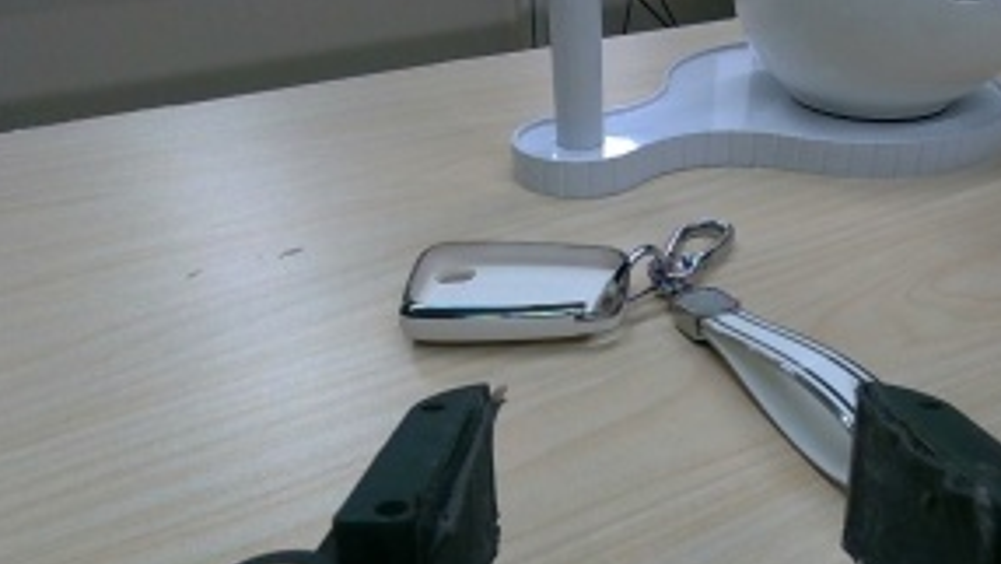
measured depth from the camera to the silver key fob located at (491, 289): 23 cm.
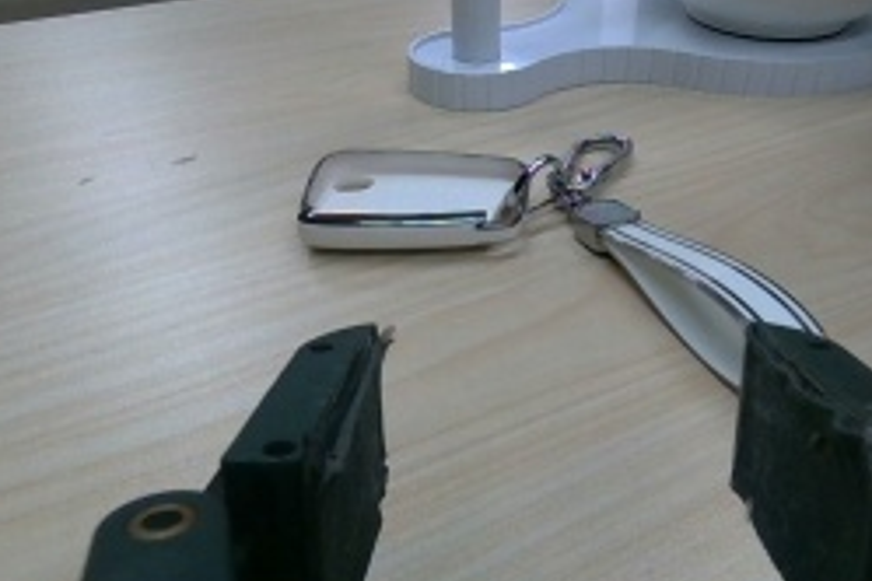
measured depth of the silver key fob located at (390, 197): 22 cm.
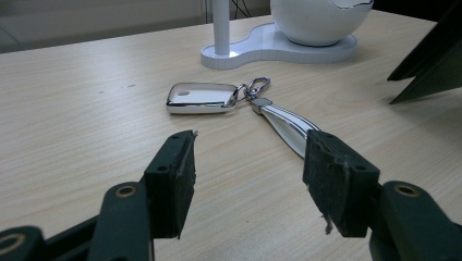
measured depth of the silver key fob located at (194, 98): 22 cm.
